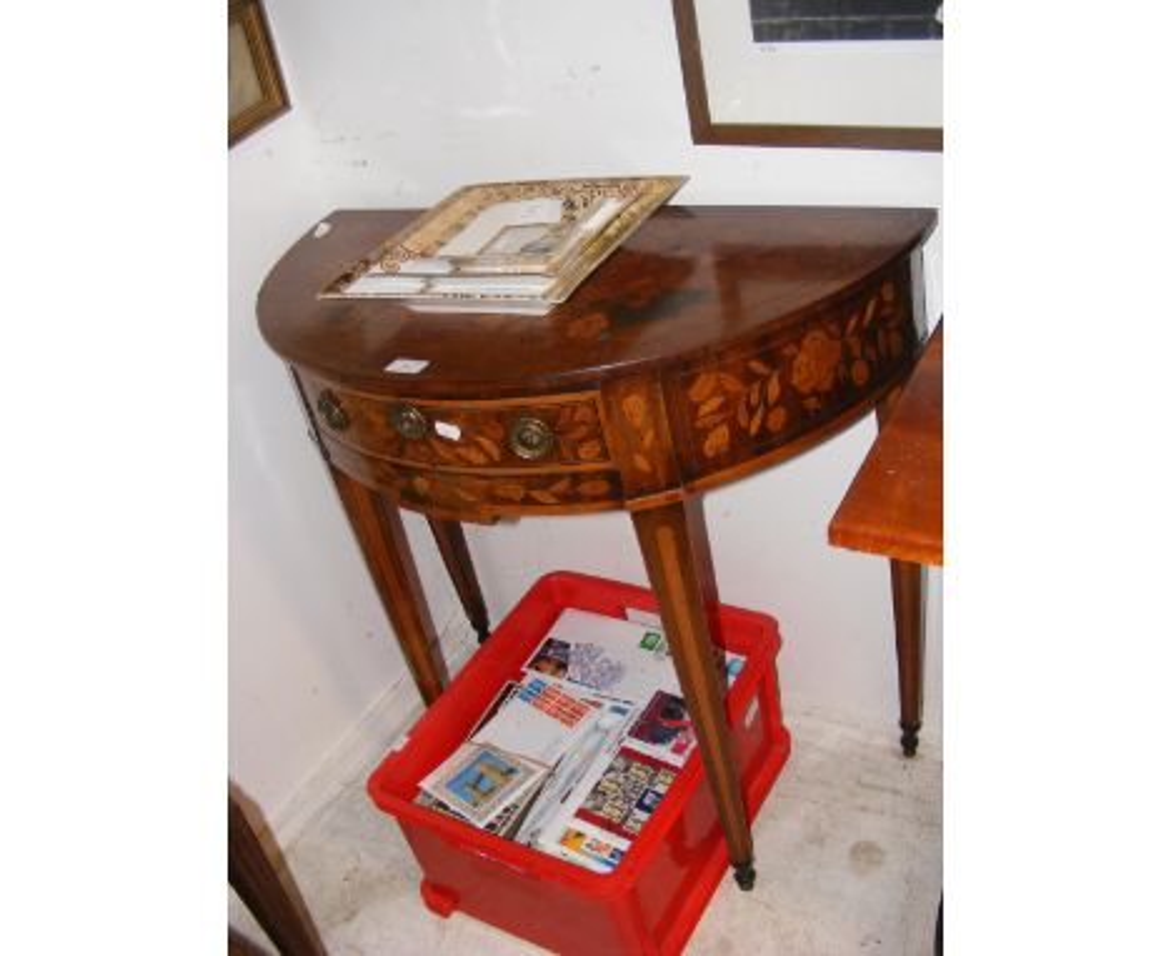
Prompt: What depth would a depth sensor at the camera report for point (273, 724), in metres? Round it.
Response: 2.7 metres

Prompt: How far is it from the wooden table leg at (696, 659) over to the ornate gold frame at (491, 193), in metres? Round it.
Response: 0.7 metres

Prompt: depth of the ornate gold frame at (491, 193)
I need it in metres. Round it.
Response: 2.3 metres

Prompt: Who is nearer to the camera, point (281, 559) or the table drawer at (464, 429)?
Response: the table drawer at (464, 429)

Prompt: Which is closest to the camera between the wooden table leg at (696, 659) and point (624, 752)?
Response: the wooden table leg at (696, 659)

